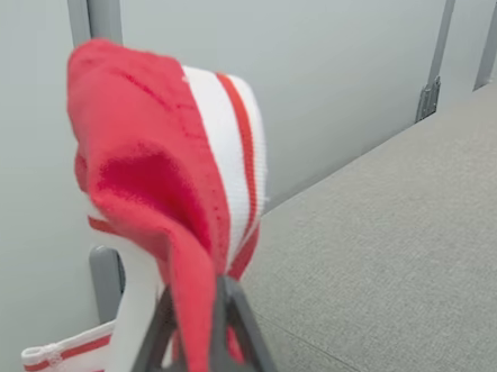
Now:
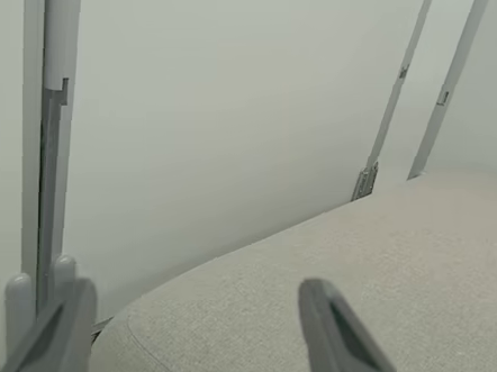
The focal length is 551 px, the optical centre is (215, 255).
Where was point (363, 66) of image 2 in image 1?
out of view
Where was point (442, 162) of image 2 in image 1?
out of view
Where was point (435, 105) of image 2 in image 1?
[494, 4]
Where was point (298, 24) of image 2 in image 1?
out of view
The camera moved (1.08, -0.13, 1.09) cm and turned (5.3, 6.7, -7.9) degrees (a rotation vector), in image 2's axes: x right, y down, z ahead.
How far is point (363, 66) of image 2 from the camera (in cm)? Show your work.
Same point in image 1: out of view, so can't triangulate
Depth by eye ≈ 129.3 cm
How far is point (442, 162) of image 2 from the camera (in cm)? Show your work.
Same point in image 1: out of view, so can't triangulate
Depth by eye ≈ 146.4 cm
